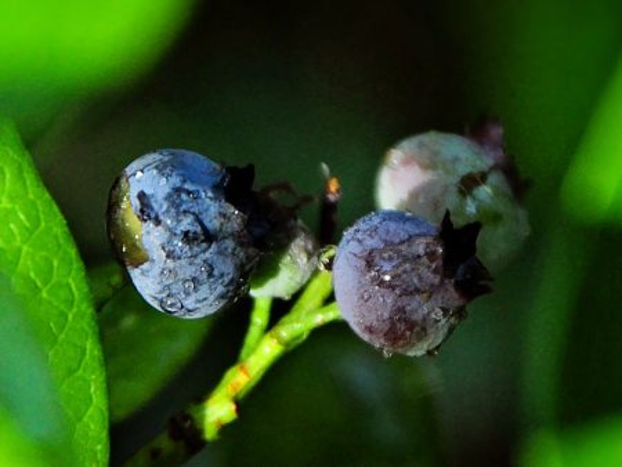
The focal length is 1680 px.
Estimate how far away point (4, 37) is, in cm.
11.0
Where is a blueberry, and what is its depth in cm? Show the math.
Location: (183, 232)
Edges: (148, 154), (216, 311)
Span in pixels = √((216 − 148)² + (311 − 154)²) = 171 px
Real span ≈ 1.1 cm
Distance = focal length × real span ÷ span in pixels = 1680 × 1.1 ÷ 171 = 10.8 cm
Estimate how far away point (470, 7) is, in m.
0.155
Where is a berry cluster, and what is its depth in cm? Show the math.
Location: (278, 254)
Edges: (112, 238), (523, 238)
Span in pixels = 523 − 112 = 411 px
Real span ≈ 2.6 cm
Distance = focal length × real span ÷ span in pixels = 1680 × 2.6 ÷ 411 = 10.6 cm
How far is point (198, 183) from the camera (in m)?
0.107
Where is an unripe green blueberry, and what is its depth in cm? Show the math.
Location: (455, 189)
Edges: (389, 149), (527, 235)
Span in pixels = √((527 − 389)² + (235 − 149)²) = 163 px
Real span ≈ 1.1 cm
Distance = focal length × real span ÷ span in pixels = 1680 × 1.1 ÷ 163 = 11.3 cm
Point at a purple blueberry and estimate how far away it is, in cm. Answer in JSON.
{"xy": [407, 279], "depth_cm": 10.3}
